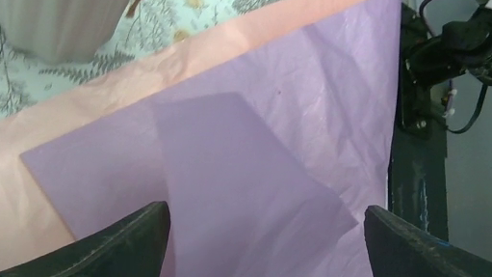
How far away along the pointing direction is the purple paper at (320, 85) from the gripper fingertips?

26 cm

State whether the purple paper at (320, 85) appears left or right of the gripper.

right

